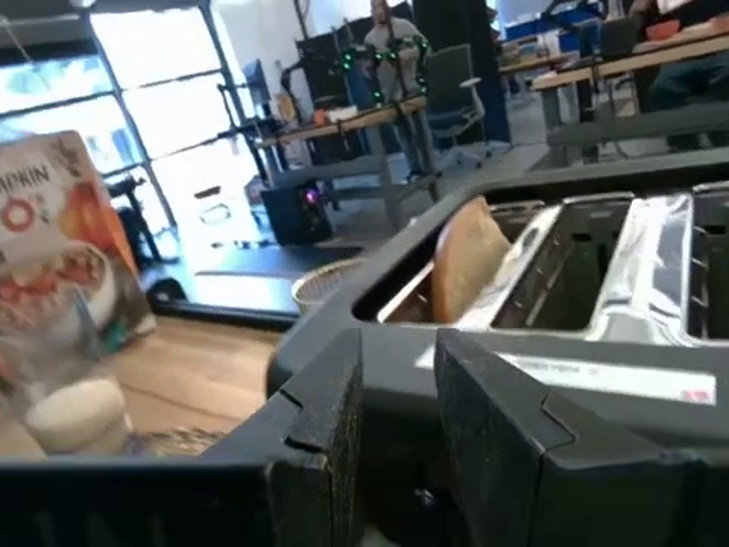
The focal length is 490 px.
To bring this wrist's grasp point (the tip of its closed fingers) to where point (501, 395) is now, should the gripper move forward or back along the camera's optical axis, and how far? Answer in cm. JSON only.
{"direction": "back", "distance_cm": 3.6}

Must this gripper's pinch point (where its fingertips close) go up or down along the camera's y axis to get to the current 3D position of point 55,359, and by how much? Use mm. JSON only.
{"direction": "down", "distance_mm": 44}

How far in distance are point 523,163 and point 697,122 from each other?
157.3 centimetres

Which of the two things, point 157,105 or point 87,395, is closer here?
point 87,395

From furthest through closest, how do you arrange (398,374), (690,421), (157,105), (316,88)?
(157,105)
(316,88)
(398,374)
(690,421)

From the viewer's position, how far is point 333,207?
154.24 inches

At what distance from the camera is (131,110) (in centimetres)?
382.4

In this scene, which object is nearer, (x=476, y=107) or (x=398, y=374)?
(x=398, y=374)

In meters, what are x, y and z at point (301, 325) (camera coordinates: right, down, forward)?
(-0.023, 0.019, 0.179)

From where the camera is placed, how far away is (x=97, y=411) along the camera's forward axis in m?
0.376

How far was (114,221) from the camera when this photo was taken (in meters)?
0.648

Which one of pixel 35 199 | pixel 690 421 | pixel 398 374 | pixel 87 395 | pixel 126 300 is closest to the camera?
pixel 690 421

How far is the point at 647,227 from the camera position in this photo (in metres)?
0.188

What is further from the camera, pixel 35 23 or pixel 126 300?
pixel 35 23

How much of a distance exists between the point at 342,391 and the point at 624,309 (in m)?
0.104

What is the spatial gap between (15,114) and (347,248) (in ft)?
8.835

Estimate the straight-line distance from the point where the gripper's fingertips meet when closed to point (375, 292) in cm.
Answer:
8.2

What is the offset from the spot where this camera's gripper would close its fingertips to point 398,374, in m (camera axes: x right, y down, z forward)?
(0.000, 0.008, 0.021)

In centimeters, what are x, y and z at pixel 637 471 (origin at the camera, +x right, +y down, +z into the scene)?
(2.4, 1.7, 4.3)

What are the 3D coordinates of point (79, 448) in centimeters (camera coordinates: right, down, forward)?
(-22.0, 13.5, 37.1)

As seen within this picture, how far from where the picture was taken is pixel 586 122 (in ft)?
7.576

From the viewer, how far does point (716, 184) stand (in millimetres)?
221

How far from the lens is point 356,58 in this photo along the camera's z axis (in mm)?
2921

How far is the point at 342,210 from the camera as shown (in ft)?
12.784

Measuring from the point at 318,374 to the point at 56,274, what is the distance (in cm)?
63.4

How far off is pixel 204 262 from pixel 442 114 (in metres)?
1.936

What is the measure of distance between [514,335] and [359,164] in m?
2.728
